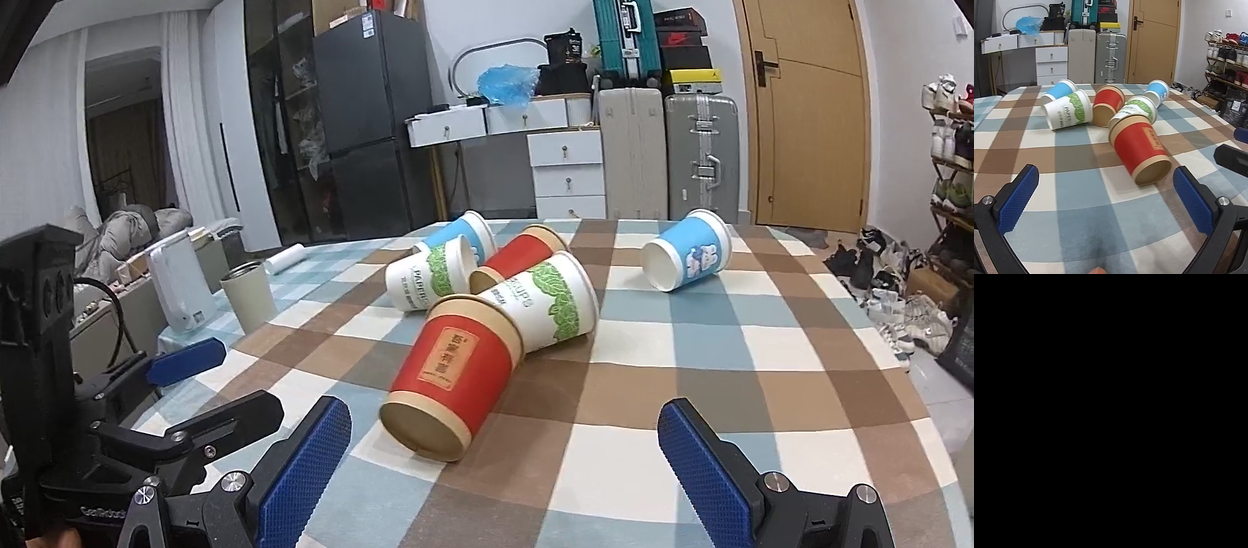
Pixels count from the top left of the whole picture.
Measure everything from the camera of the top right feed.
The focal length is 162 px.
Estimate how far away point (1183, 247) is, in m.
0.131
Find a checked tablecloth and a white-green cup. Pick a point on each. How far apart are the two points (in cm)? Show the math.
Checked tablecloth: at (1062, 164), depth ~ 25.6 cm
White-green cup: at (1067, 111), depth ~ 33.4 cm
Difference in the image plane ~ 9.2 cm
Depth difference = 33.4 - 25.6 = 7.8 cm
Distance = sqrt(difference in the image plane**2 + depth difference**2) = sqrt(9.2**2 + 7.8**2) = 12.1 cm
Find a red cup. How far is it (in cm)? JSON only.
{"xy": [1140, 150], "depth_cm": 21.8}
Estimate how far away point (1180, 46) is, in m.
2.792
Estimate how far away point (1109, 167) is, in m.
0.259
